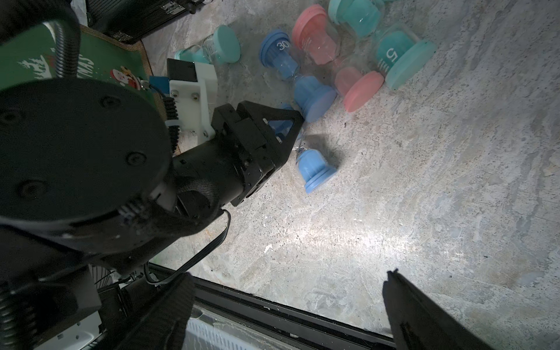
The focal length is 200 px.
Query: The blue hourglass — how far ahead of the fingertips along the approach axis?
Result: approximately 14.1 cm
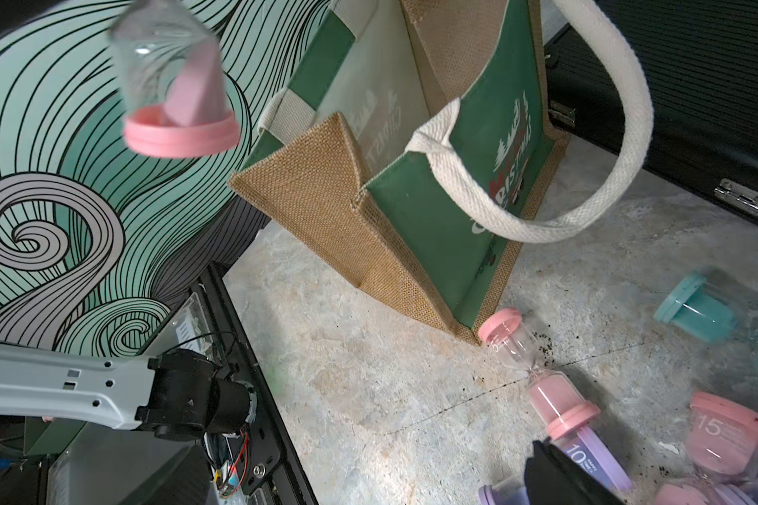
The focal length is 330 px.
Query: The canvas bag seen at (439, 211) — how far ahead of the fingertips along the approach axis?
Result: approximately 16.4 cm
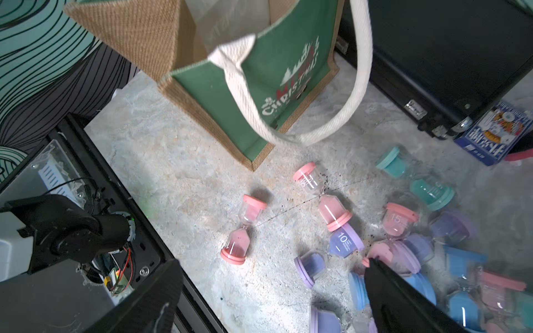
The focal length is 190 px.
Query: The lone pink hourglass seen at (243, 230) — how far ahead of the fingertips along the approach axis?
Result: approximately 17.8 cm
